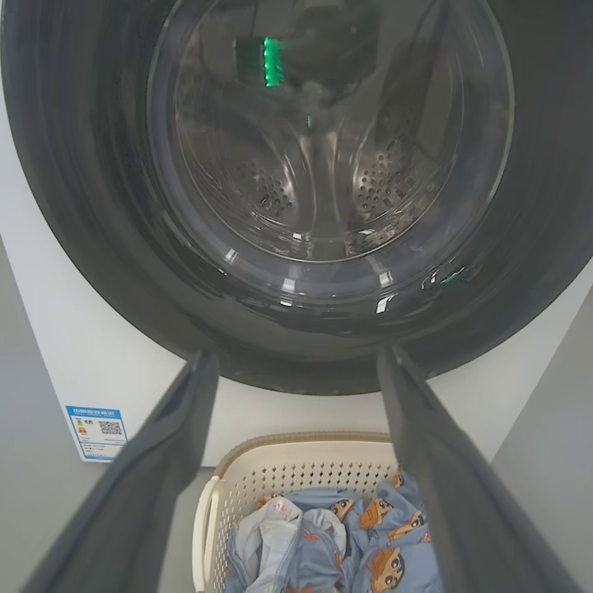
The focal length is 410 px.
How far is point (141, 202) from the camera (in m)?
0.345
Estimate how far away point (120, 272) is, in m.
0.358
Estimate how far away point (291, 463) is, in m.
0.492
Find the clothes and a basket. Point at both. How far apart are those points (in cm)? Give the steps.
Clothes: at (352, 534), depth ≈ 46.2 cm
Basket: at (295, 449), depth ≈ 48.5 cm
Offset across the image ≈ 11.1 cm
Depth offset = 48.5 − 46.2 = 2.3 cm
Distance = √(offset across the image² + depth offset²) = √(11.1² + 2.3²) = 11.3 cm
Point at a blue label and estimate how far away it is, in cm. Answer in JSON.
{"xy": [95, 428], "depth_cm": 50.3}
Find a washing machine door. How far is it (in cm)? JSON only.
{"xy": [574, 207], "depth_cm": 31.8}
